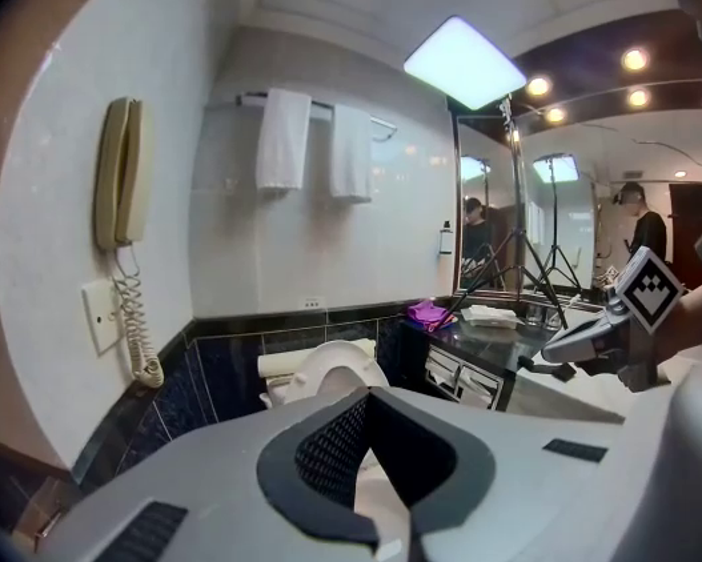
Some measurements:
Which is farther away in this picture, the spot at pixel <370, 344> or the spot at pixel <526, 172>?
The spot at pixel <526, 172> is the farther one.

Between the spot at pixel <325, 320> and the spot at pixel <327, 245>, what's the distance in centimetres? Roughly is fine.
28 centimeters

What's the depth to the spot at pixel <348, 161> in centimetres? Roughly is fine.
About 62 centimeters.

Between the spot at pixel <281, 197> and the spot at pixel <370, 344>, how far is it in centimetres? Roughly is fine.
They're about 63 centimeters apart.

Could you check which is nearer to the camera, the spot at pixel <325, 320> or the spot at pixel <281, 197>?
The spot at pixel <281, 197> is closest.

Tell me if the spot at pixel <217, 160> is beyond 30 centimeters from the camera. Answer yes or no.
yes

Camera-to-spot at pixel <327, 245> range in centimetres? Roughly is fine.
72 centimeters from the camera.

